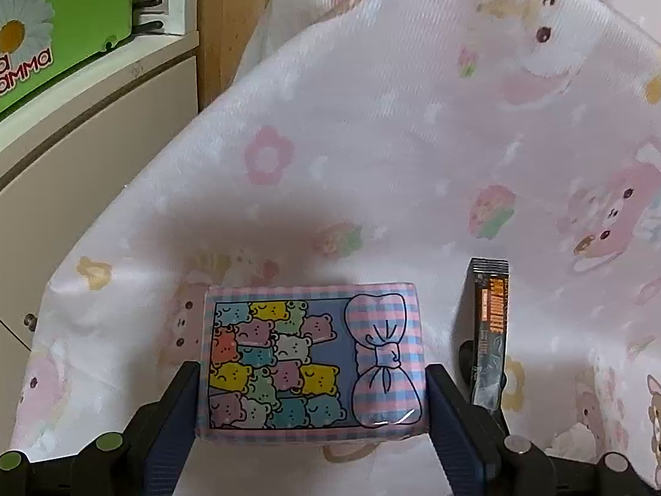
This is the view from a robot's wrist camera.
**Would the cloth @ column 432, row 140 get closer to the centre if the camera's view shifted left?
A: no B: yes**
A: no

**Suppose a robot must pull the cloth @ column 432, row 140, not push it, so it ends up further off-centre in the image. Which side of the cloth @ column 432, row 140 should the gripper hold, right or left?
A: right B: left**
A: right

